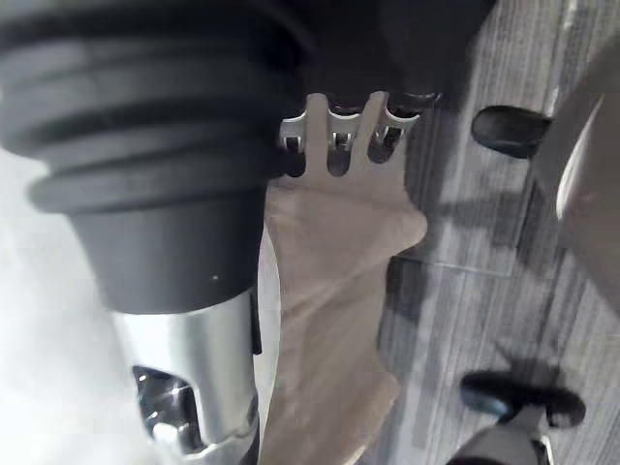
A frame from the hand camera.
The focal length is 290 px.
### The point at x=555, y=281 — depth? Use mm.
524 millimetres

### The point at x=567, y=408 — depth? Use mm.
536 millimetres

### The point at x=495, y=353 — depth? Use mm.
583 millimetres

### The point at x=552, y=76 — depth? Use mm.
466 millimetres

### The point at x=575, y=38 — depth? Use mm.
443 millimetres

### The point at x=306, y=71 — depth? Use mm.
71 millimetres

